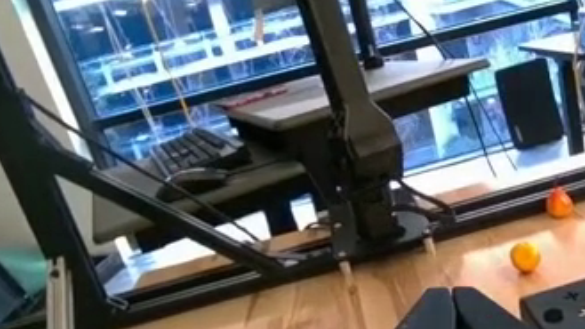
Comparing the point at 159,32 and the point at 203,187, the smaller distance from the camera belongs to the point at 203,187.
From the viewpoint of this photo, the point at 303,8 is 67 centimeters away.
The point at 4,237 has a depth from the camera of 357 centimeters.
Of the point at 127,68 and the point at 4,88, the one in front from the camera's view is the point at 4,88.
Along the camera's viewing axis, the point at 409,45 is 359 centimeters out.
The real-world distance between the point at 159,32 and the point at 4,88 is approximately 318 centimeters.
